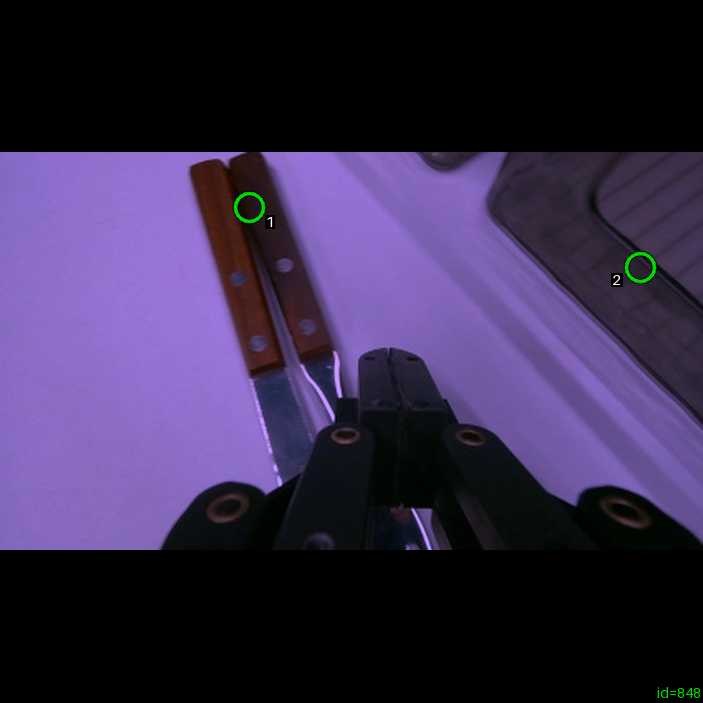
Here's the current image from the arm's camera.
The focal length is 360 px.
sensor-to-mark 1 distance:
14 cm
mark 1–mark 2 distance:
13 cm
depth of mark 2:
11 cm
